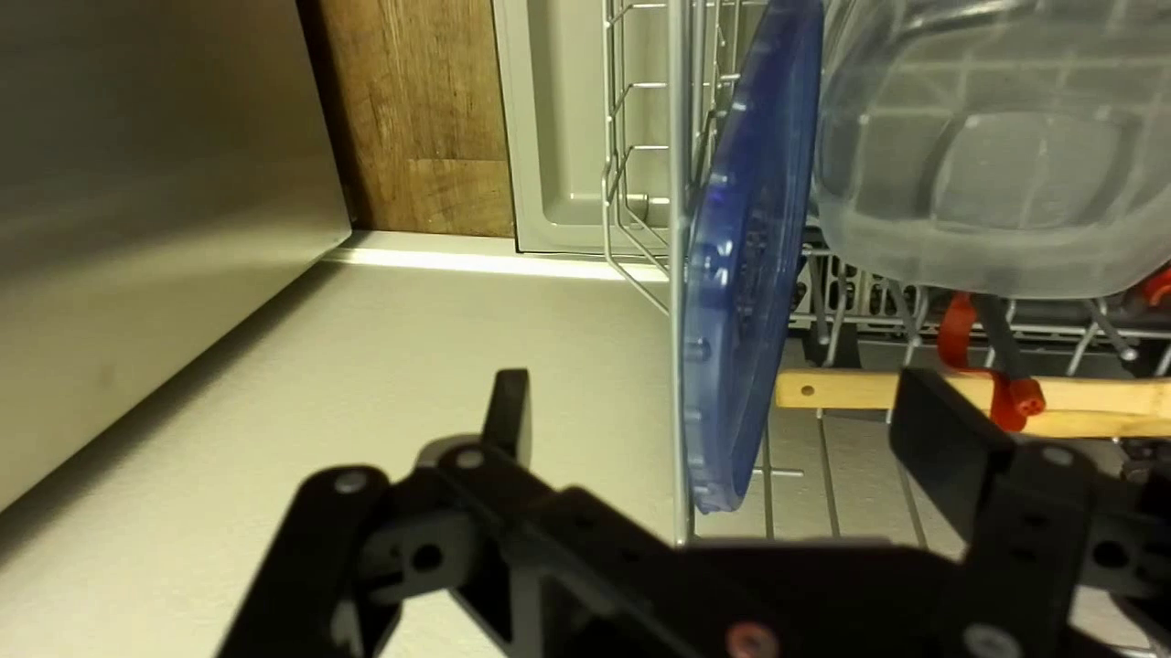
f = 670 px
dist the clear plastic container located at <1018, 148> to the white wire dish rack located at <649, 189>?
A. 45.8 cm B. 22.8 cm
A
